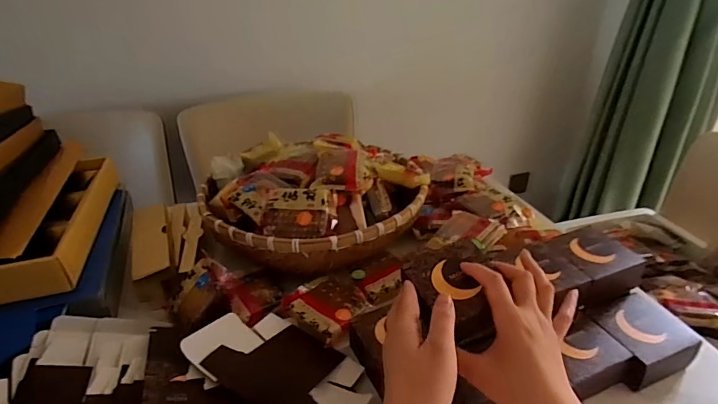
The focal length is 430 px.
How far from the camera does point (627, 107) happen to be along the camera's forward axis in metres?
1.194

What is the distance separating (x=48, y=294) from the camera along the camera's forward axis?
0.486 meters

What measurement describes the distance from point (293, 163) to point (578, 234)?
0.414 metres

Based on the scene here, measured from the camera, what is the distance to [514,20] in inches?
59.24

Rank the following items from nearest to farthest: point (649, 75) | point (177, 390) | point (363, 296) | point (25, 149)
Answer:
point (177, 390) < point (363, 296) < point (25, 149) < point (649, 75)

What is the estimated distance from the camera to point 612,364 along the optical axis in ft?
1.487

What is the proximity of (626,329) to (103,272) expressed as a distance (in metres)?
0.644

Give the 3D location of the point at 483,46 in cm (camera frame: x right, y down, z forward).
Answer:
(45.4, -56.7, 158.3)

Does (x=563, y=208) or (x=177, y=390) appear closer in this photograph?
(x=177, y=390)

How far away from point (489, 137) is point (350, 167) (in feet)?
4.195

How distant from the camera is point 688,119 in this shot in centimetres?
115.6

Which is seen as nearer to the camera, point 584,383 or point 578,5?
point 584,383

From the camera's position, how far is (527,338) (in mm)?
366

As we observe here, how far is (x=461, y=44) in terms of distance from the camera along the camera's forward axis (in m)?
1.594

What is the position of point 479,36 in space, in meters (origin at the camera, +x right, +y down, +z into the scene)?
(0.436, -0.596, 1.564)

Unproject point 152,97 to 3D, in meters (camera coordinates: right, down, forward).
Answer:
(-0.542, -0.273, 1.133)

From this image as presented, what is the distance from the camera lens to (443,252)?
1.520 ft

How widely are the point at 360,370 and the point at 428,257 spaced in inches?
6.18

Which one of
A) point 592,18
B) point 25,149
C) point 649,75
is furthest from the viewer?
point 592,18

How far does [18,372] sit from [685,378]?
71.6 centimetres

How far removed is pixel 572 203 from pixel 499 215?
917 mm

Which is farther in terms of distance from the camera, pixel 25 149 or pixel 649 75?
pixel 649 75

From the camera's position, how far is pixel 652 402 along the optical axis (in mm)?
474
